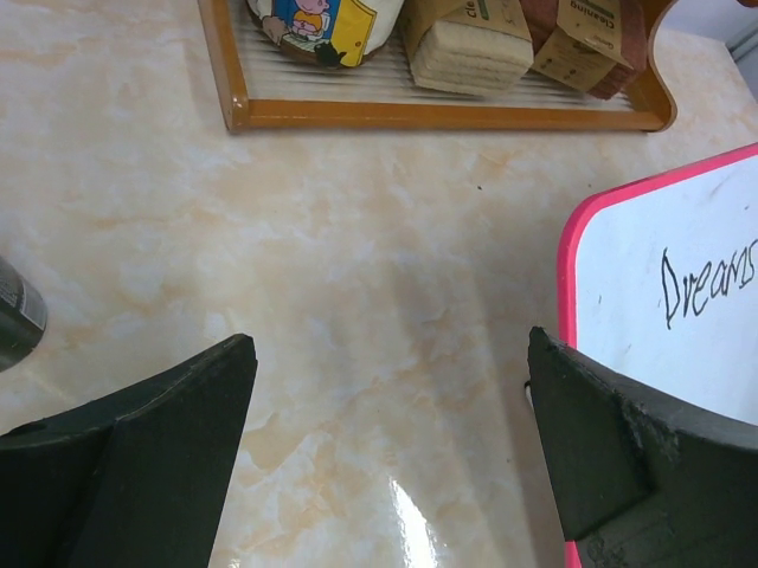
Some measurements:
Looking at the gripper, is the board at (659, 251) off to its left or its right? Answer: right
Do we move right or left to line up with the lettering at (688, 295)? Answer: right
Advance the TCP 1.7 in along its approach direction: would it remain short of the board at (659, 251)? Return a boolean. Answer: true
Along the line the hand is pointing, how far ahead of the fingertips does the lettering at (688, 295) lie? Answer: ~0.07 m
